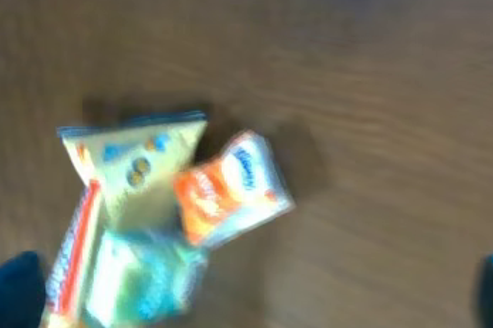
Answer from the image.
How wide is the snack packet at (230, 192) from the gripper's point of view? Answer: Looks like 2.8 inches.
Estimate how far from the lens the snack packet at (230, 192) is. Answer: The snack packet at (230, 192) sits about 11.6 inches away.
